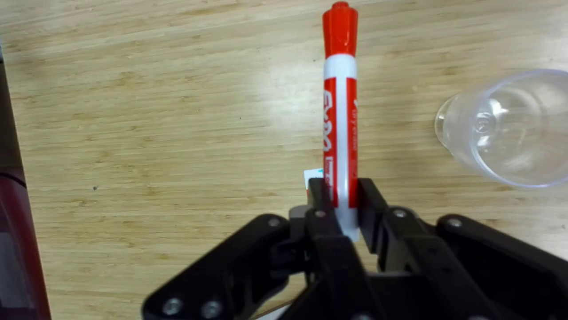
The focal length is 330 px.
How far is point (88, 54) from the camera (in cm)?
43.8
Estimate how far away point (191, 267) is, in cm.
9.6
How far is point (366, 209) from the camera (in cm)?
15.0
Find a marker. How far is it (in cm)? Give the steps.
Location: (340, 17)
Opposite edges: (323, 121), (357, 121)
Size in pixels = 357 - 323 = 34 px
Real size ≈ 1.7 cm
Distance = focal length * real size / size in pixels = 330 * 1.7 / 34 = 16.5 cm
